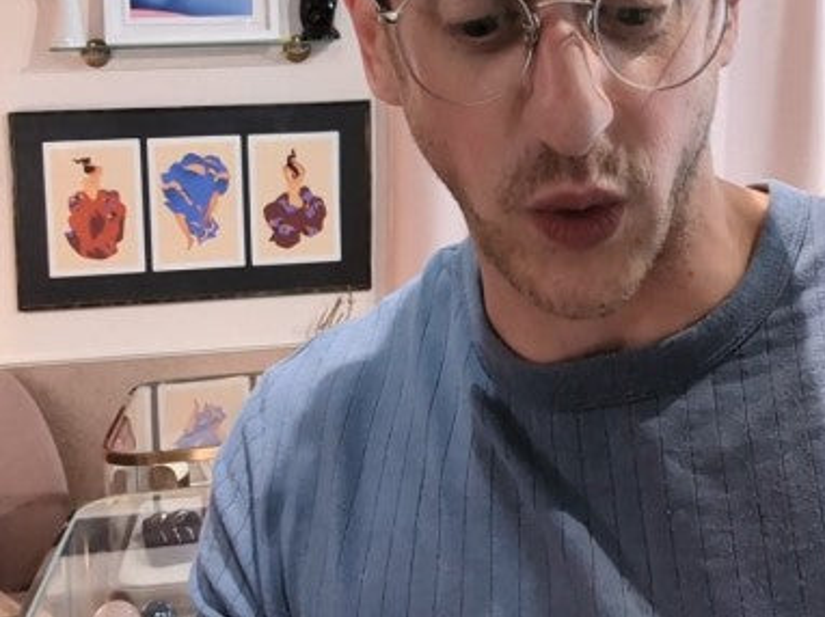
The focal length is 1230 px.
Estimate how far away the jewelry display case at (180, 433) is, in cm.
299.3
